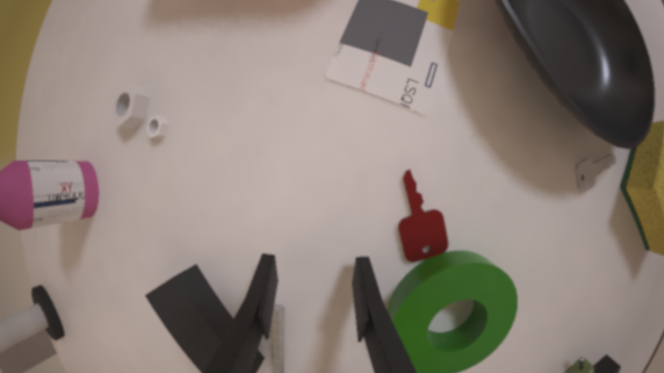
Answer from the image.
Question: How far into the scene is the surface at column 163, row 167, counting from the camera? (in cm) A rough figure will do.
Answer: Roughly 13 cm.

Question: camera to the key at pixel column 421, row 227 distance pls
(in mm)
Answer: Roughly 114 mm.

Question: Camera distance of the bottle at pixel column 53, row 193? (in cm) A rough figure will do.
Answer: Roughly 10 cm.

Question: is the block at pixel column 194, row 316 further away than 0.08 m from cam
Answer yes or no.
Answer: Yes.

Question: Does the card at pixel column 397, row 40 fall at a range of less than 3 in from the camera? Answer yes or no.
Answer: No.

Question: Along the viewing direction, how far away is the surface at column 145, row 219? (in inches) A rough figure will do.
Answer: Roughly 5 in.

